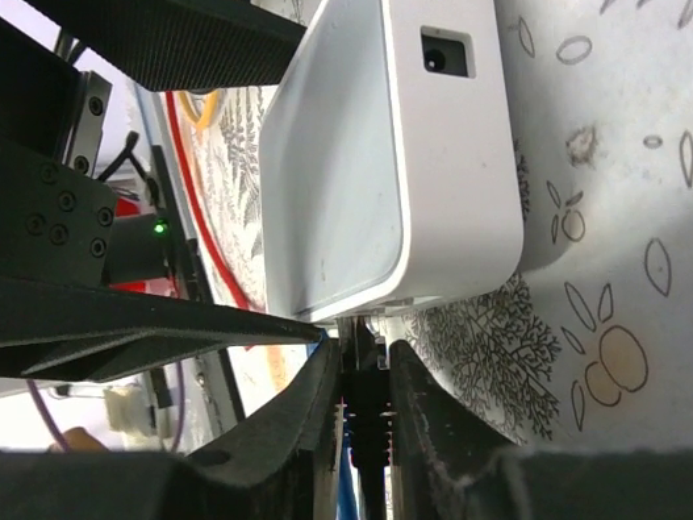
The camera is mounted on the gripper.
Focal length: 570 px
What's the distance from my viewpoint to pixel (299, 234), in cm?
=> 14.6
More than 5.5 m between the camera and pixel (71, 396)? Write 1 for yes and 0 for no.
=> 0
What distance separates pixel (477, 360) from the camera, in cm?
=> 13.3
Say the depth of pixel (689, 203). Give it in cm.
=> 8.0
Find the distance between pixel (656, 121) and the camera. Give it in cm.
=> 8.3
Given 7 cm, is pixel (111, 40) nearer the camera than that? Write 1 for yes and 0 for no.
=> 0
